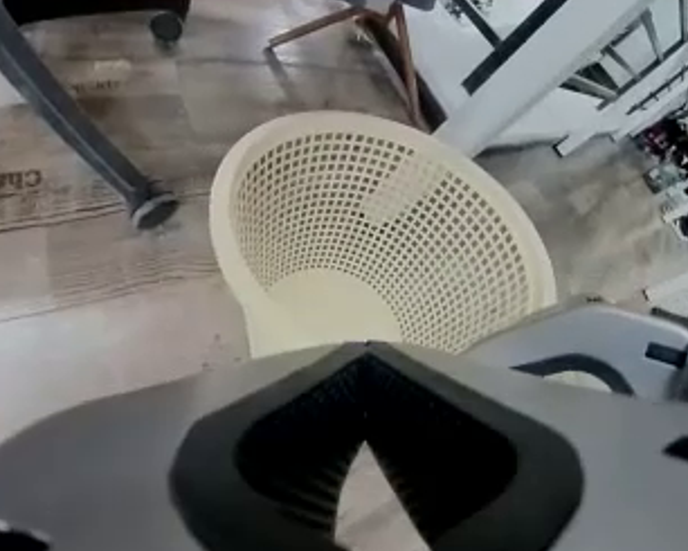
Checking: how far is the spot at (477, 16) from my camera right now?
65.5 cm.
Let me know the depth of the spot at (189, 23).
53.6 cm.
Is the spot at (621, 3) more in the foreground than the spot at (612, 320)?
No.
